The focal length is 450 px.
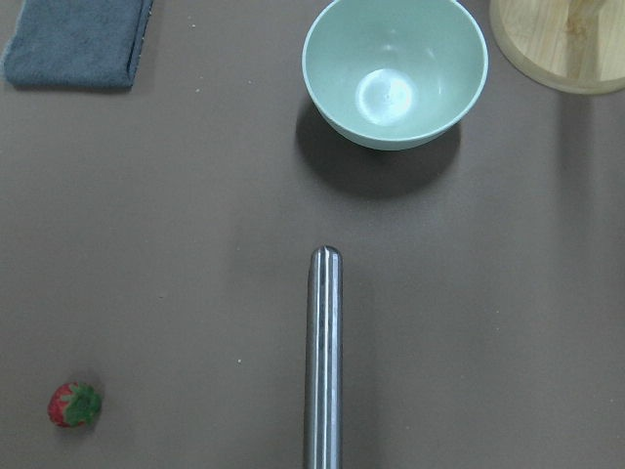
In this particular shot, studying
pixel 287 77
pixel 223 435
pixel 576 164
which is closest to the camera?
pixel 223 435

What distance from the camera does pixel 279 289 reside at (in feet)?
1.14

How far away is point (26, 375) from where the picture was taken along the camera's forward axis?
0.35 m

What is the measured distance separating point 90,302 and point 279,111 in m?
0.22

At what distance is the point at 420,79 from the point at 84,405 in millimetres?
358

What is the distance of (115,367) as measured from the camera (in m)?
0.34

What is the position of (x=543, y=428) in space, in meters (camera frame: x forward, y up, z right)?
(0.311, -0.135, 0.159)

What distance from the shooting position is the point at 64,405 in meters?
0.31

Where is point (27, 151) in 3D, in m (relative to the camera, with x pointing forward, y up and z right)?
(0.396, 0.071, -0.251)

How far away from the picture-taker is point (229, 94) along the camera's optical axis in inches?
15.56

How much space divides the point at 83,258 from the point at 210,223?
0.11 m

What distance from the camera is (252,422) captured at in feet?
1.07

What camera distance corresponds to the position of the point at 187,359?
1.116 feet

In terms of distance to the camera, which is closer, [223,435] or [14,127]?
[223,435]

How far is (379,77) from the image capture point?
1.244 ft

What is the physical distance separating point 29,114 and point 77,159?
0.07 meters

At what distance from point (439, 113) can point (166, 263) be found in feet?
0.81

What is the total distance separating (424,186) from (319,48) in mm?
135

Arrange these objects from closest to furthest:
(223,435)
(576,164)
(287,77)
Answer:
(223,435)
(576,164)
(287,77)

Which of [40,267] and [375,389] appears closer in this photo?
[375,389]

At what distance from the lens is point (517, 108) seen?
1.222ft

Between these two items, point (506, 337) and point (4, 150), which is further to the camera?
point (4, 150)

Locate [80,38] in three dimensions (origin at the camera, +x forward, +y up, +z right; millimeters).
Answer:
(410, 177, -212)
